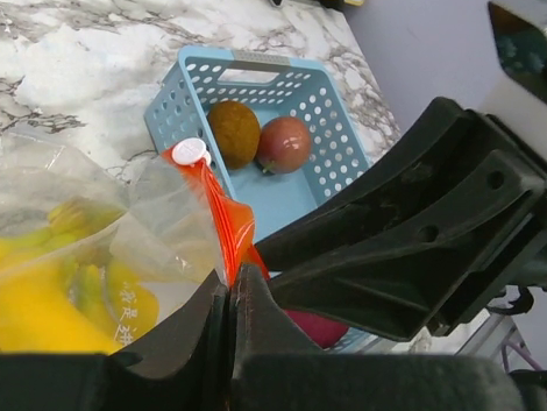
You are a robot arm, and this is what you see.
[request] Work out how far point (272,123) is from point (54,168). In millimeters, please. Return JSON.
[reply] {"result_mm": 221}
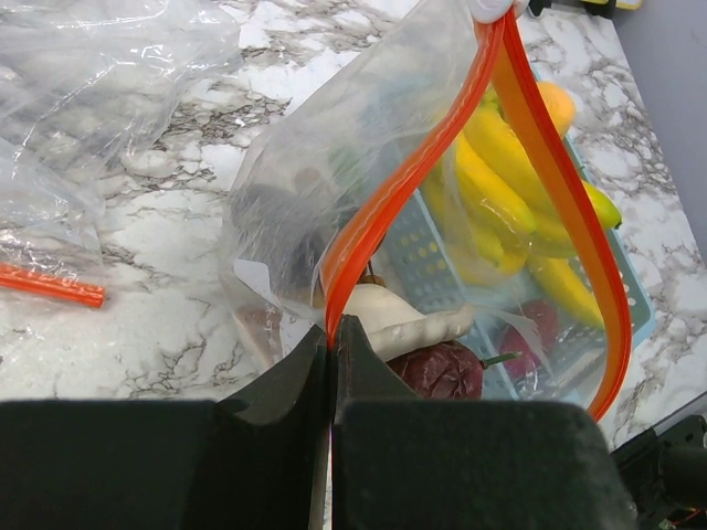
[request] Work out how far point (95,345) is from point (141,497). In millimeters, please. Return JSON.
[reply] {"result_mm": 303}
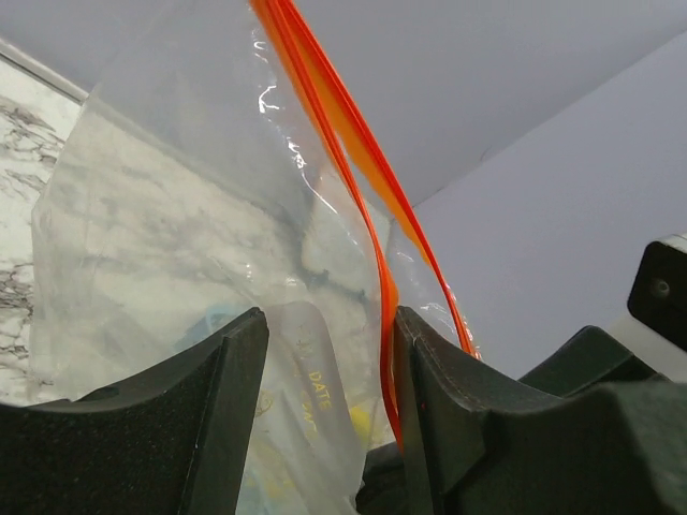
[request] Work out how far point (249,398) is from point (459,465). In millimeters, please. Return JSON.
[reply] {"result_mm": 72}
